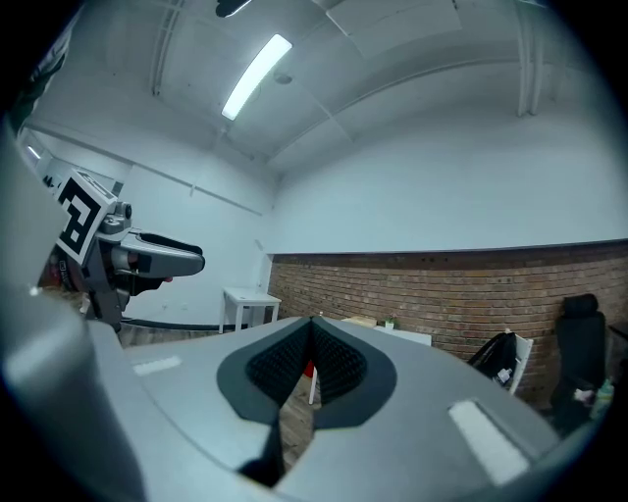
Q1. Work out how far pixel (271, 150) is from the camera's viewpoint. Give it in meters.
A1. 2.401 m

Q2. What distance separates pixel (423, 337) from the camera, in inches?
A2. 34.4 in

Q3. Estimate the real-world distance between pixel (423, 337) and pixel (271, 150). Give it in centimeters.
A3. 333.0 cm

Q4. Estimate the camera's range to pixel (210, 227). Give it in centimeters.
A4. 206.2 cm

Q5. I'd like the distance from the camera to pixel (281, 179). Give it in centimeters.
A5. 297.8 cm

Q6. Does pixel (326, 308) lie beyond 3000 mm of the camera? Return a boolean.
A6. false

